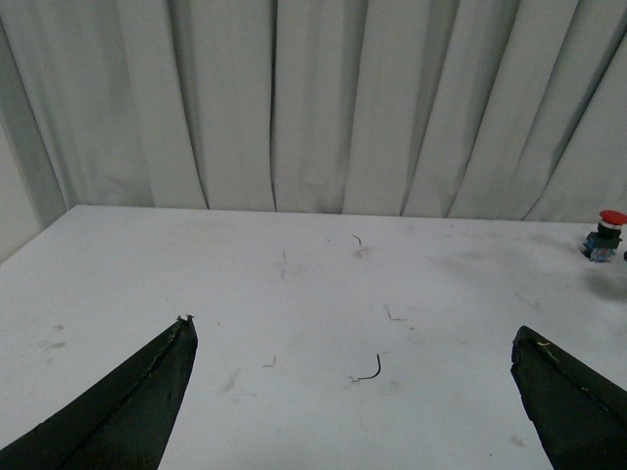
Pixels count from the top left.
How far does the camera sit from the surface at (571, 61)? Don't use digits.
five hundred thirty-five millimetres
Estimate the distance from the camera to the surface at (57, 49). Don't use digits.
five hundred thirty-nine millimetres
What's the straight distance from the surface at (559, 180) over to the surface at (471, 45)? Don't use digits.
two hundred ninety-one millimetres
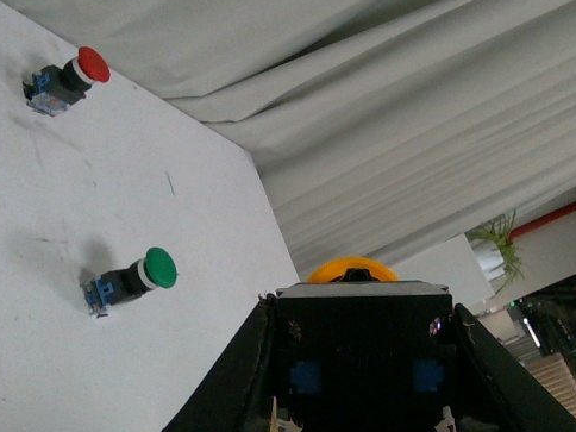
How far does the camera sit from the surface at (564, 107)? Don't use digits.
one thousand two hundred ninety-eight millimetres
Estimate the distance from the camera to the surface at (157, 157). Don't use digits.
six hundred fifty-three millimetres
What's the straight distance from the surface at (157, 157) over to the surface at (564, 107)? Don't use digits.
one thousand one hundred eighty-four millimetres
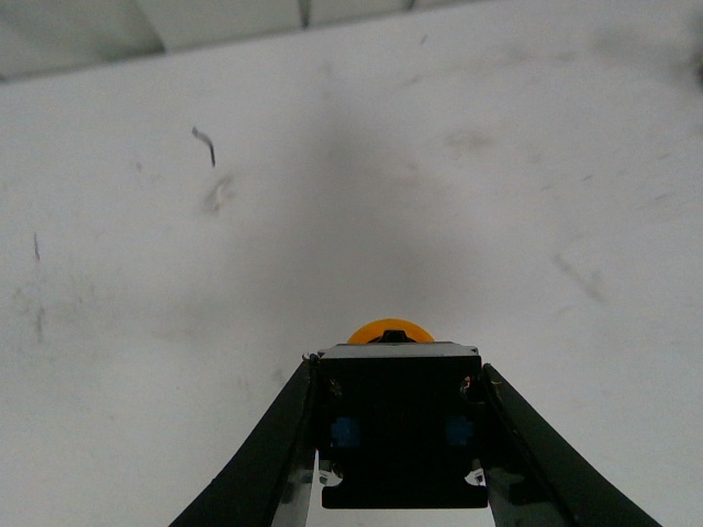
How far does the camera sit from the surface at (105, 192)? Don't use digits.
two hundred ninety-three millimetres
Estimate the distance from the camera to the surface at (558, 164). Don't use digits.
two hundred ninety-nine millimetres
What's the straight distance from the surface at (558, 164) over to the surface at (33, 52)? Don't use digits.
three hundred seventy millimetres
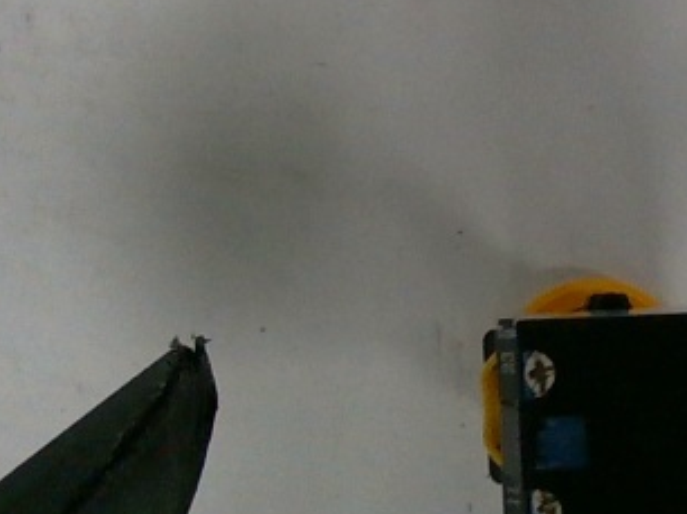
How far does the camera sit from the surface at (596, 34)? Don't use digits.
one hundred eighty-one millimetres
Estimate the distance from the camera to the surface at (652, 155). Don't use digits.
one hundred seventy-eight millimetres
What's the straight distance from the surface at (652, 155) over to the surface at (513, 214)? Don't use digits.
thirty-two millimetres
